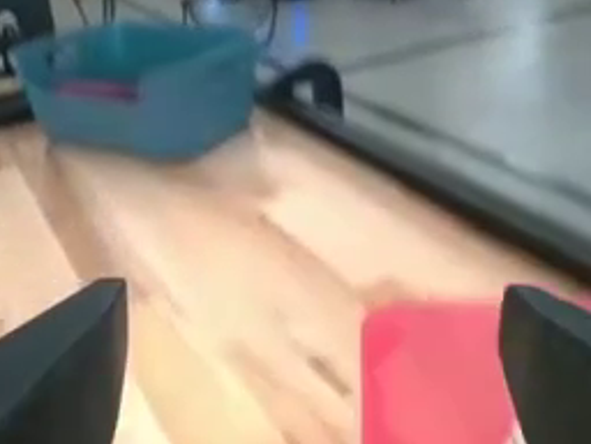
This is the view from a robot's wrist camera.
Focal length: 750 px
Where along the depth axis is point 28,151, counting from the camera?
about 65.0 cm
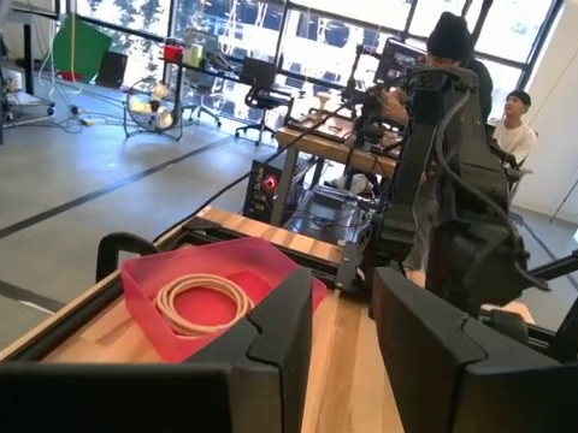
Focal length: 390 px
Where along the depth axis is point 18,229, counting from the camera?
about 225.2 cm
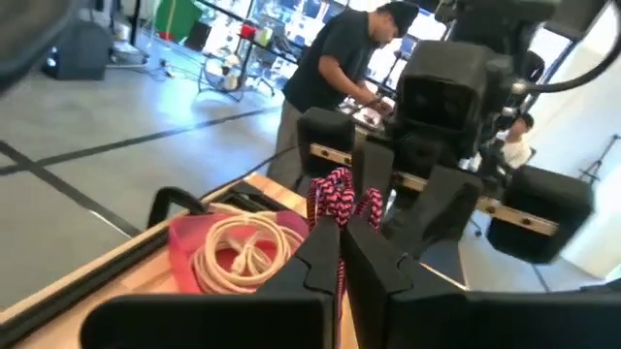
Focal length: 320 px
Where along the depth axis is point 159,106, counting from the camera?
about 321.0 cm
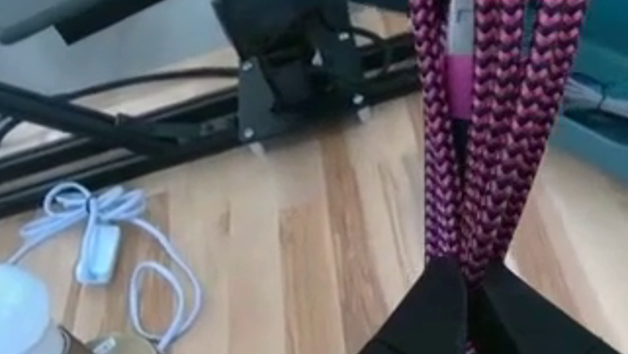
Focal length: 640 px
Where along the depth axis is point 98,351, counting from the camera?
about 49.4 cm
